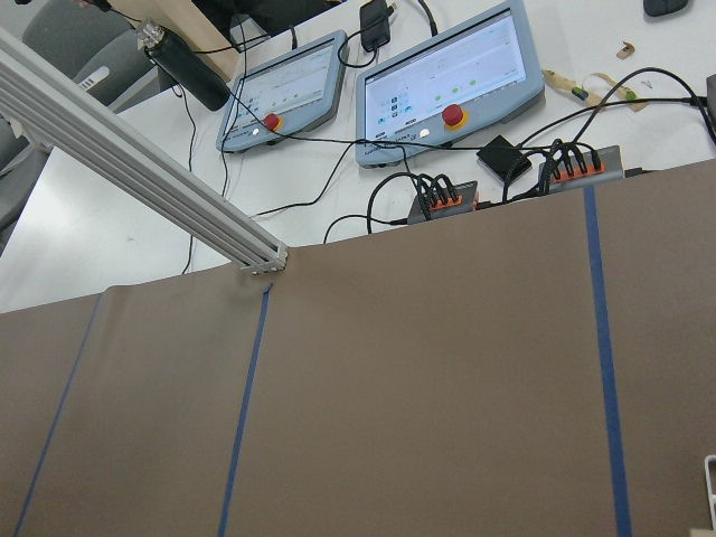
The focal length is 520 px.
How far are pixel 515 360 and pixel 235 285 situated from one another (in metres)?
0.406

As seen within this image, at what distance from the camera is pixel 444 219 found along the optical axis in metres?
0.580

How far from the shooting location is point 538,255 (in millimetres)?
502

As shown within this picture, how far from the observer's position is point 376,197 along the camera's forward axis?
2.634ft

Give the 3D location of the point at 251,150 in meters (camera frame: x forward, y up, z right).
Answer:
(1.051, 0.236, -0.220)

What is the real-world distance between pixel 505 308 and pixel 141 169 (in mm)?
382

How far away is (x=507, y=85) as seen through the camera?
720mm

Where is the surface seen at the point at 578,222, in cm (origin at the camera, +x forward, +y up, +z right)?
(49.5, 4.3, 21.0)

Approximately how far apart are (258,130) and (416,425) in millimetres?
711

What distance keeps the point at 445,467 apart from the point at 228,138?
0.823 metres

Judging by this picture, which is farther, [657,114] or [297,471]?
[657,114]

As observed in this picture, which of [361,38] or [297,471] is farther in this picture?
[361,38]

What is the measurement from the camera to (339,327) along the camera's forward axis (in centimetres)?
59.1

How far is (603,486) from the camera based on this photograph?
15.35 inches

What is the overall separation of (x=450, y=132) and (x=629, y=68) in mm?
238

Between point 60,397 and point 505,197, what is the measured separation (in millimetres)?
742

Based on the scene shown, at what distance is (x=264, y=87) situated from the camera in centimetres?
107.6

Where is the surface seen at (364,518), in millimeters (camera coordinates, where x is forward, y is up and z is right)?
(477, -232, 4)

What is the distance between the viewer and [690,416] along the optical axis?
38.1 centimetres

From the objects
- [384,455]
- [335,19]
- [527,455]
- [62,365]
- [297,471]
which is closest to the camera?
[527,455]

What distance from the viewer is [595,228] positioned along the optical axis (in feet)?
1.587

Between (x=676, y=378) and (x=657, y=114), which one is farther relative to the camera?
(x=657, y=114)

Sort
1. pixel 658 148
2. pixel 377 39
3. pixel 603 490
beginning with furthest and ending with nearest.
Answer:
pixel 377 39, pixel 658 148, pixel 603 490
